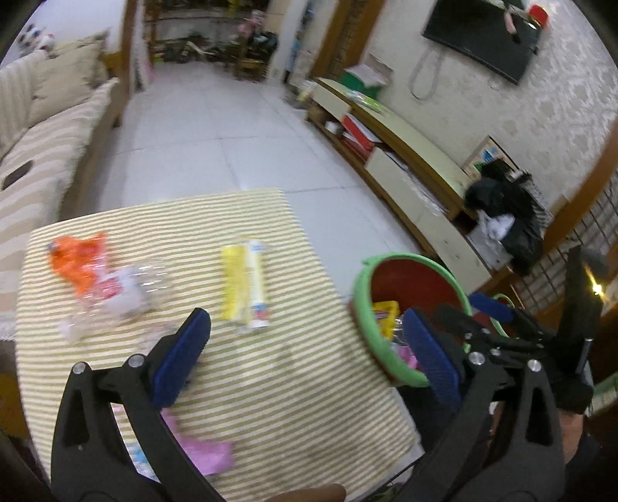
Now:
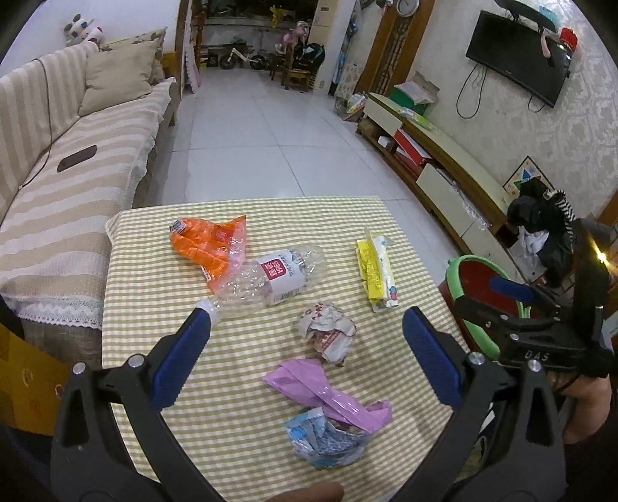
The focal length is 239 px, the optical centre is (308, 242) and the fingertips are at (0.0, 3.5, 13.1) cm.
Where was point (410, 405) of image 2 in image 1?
[268, 449]
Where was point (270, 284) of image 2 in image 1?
[106, 304]
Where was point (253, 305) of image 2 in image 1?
[107, 323]
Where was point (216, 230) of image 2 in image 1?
[82, 247]
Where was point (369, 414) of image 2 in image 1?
[205, 457]
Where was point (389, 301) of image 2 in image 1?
[252, 321]
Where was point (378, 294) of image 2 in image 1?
[232, 315]
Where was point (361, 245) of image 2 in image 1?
[228, 251]
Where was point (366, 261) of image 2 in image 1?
[232, 271]
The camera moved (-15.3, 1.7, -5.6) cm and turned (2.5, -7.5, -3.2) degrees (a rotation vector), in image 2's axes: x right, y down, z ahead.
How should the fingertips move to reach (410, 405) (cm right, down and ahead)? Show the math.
Same point in image 1: (268, 449)
Lens distortion: too large to triangulate
Depth by eye ~ 24.2 cm
Right of the camera ~ 13.7 cm
Down from the camera ~ 21.9 cm
Offset = (right, down, depth) - fingertips = (13.7, 21.9, 24.2) - (0.0, 3.5, 13.1) = (13.7, 18.4, 11.1) cm
Is that point where the fingertips would close? no
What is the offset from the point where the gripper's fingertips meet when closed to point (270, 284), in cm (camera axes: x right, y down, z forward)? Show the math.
Same point in image 1: (106, 304)
Lens distortion: too large to triangulate
Depth by eye ~ 26.3 cm
Right of the camera ~ -4.2 cm
Down from the camera ~ 4.8 cm
Offset = (right, down, depth) - fingertips = (-4.2, 4.8, 26.3) - (0.0, 3.5, 13.1) = (-4.2, 1.3, 13.2) cm
Is that point where the fingertips would close? no
